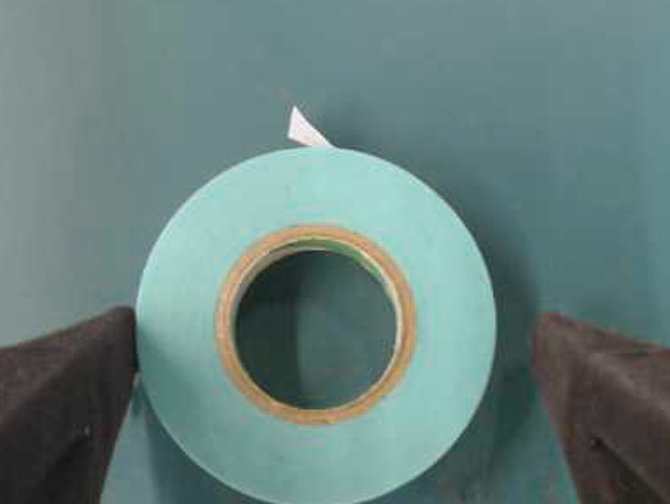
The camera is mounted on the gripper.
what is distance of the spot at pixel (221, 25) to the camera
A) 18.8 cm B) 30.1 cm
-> A
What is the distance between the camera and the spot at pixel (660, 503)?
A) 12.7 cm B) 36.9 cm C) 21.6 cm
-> A
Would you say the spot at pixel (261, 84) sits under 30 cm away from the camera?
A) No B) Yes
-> B
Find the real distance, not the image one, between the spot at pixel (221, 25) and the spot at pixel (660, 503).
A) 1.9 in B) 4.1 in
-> B
